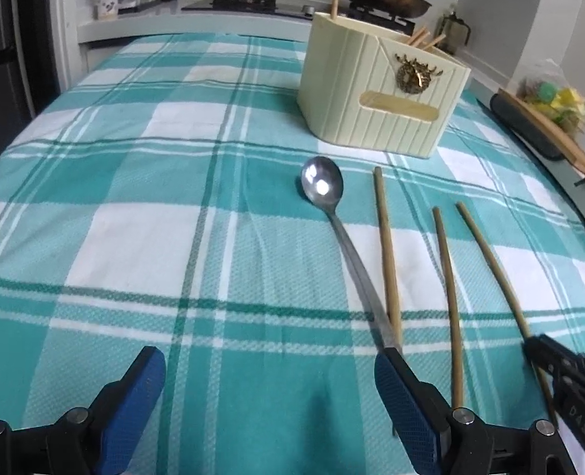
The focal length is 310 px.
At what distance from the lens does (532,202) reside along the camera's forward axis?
355 millimetres

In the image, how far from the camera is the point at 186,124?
0.291 m

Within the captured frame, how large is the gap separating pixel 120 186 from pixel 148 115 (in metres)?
0.126

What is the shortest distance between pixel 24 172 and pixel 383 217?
0.320 m

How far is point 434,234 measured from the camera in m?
0.245

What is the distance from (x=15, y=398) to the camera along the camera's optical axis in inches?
3.84

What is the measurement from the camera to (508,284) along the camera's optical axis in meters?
0.225

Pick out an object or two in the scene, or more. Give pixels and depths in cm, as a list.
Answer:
- chopstick (386, 245): 21.9 cm
- table (75, 236): 17.6 cm
- holder (378, 97): 27.6 cm
- spoon (321, 182): 23.7 cm

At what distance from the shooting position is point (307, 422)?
13.0cm

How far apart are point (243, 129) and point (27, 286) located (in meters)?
0.238

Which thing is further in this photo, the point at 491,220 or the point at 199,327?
the point at 491,220

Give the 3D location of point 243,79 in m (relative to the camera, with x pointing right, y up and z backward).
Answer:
(-0.064, 0.225, -0.404)

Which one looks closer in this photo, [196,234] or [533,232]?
[196,234]

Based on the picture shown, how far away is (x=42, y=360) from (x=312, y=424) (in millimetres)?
145

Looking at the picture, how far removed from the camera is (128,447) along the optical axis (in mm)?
66

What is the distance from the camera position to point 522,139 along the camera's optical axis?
0.522m

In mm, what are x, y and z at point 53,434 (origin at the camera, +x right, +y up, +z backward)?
(-60, -49, -50)

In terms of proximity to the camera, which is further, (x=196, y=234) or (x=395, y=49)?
(x=395, y=49)
